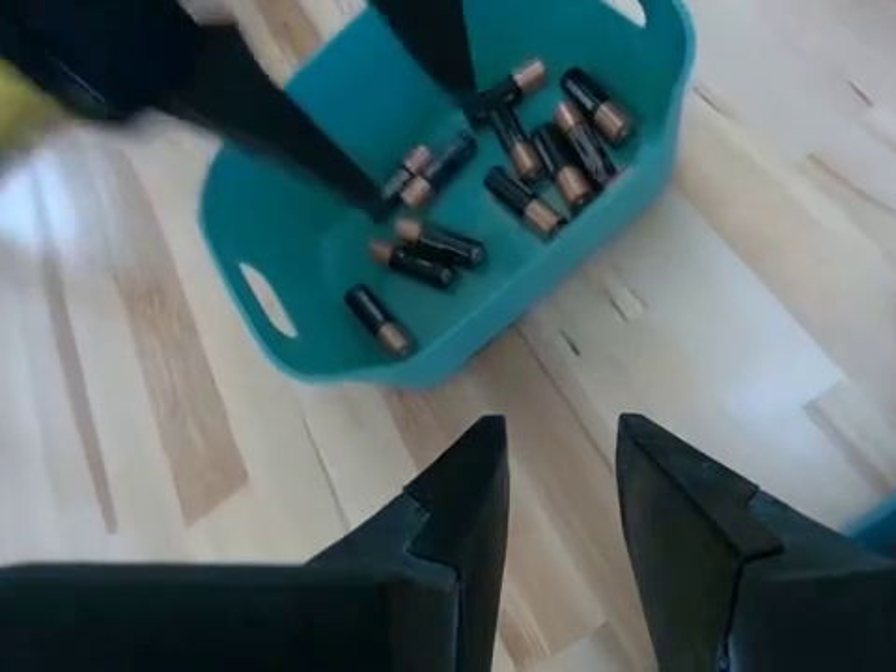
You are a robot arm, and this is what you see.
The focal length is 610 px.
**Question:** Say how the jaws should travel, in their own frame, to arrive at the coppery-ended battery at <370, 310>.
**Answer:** Move 7.8 cm left, 3.5 cm down and 19.6 cm forward.

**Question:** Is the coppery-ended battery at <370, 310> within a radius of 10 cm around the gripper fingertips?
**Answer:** nope

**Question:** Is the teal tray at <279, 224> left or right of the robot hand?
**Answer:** I'm going with left.

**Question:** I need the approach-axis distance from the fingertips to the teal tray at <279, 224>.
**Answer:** Roughly 21.4 cm ahead of the tips.

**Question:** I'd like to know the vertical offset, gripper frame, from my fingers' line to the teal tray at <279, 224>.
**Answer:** I'd say 0.5 cm up.

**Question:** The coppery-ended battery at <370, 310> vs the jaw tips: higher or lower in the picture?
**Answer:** The coppery-ended battery at <370, 310> is higher in the picture.

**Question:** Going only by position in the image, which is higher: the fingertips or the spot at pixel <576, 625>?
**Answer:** The fingertips are higher in the image.

